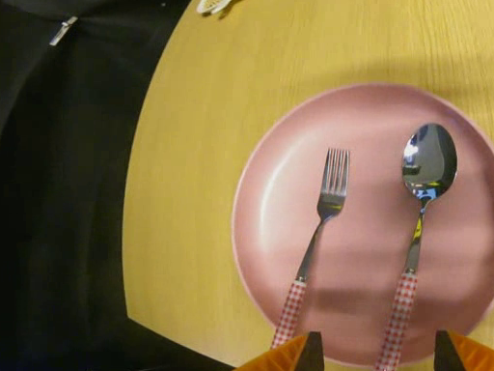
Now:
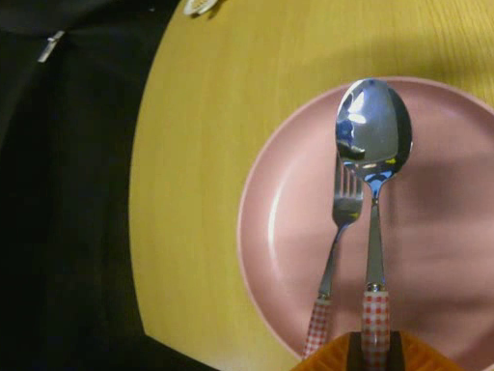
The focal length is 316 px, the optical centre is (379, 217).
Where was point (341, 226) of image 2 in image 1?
[323, 218]
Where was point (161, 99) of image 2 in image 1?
[167, 92]
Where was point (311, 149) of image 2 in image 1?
[302, 146]
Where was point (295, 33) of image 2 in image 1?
[298, 40]
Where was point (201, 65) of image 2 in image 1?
[208, 63]
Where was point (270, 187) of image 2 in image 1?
[263, 179]
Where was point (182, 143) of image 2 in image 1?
[184, 136]
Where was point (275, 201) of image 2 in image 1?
[267, 192]
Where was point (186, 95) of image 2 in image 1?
[192, 91]
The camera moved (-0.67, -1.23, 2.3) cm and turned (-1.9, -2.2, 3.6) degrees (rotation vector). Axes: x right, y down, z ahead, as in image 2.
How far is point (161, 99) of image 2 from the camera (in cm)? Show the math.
In image 1: (167, 92)
Lens distortion: too large to triangulate
Depth by eye ≈ 33.7 cm
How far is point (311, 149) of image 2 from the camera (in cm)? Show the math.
In image 1: (302, 146)
Lens distortion: too large to triangulate
Depth by eye ≈ 21.4 cm
